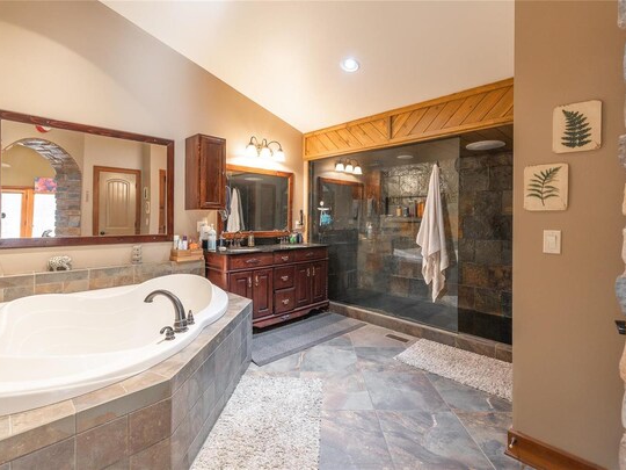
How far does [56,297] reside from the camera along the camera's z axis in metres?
2.36

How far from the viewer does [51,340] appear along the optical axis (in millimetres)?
2214

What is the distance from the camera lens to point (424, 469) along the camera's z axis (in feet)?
5.30

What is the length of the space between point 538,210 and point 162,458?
83.3 inches

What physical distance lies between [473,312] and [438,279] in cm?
68

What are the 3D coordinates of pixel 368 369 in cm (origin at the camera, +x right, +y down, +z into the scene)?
(46, 112, 265)

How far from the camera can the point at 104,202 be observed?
290 cm

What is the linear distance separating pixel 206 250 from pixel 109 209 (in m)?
0.99

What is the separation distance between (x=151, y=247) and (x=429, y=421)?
283 cm

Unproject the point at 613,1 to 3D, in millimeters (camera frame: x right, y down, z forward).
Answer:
(1304, -1009, 1401)

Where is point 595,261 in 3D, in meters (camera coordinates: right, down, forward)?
(1.29, 0.12, 1.48)

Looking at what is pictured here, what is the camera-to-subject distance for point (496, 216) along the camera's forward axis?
353cm

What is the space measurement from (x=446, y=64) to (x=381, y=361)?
8.56ft

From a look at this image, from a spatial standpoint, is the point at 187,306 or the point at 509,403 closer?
the point at 509,403

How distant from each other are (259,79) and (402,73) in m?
1.58

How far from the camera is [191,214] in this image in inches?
139

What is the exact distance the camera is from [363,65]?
9.72ft

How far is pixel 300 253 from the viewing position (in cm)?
388

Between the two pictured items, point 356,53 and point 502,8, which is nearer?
point 502,8

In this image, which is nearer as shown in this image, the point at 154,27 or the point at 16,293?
the point at 16,293

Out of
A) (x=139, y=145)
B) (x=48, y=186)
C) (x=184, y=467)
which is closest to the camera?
(x=184, y=467)

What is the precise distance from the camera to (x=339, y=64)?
9.91 ft

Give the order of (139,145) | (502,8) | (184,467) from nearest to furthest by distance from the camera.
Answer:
1. (184,467)
2. (502,8)
3. (139,145)
